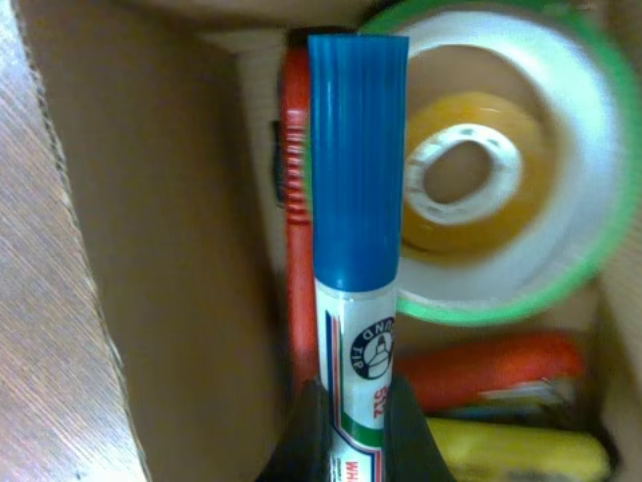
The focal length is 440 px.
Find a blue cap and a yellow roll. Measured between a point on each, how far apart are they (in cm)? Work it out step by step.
Blue cap: at (357, 60), depth ≈ 6.1 cm
Yellow roll: at (440, 241), depth ≈ 16.0 cm
Offset across the image ≈ 4.0 cm
Depth offset = 16.0 − 6.1 = 9.9 cm
Total distance = √(offset across the image² + depth offset²) = √(4.0² + 9.9²) = 10.7 cm
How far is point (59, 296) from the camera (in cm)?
19.4
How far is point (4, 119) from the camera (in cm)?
17.4
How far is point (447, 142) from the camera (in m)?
0.151
